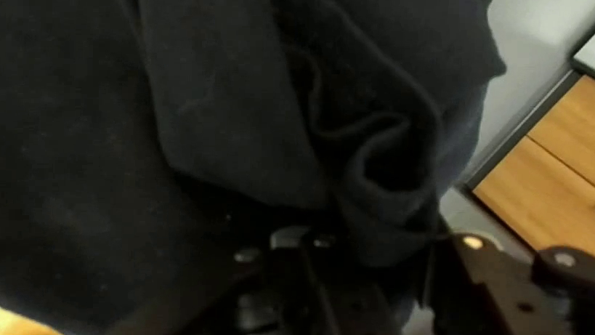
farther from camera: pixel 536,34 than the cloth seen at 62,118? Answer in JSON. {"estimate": true}
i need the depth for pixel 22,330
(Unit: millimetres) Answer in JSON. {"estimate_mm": 495}
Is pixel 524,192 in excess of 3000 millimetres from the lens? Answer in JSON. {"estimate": false}
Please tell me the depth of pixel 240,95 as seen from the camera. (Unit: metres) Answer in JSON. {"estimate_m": 0.144}
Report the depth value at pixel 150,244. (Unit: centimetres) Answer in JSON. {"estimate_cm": 15.5}
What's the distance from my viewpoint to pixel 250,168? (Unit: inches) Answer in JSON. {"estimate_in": 5.8}
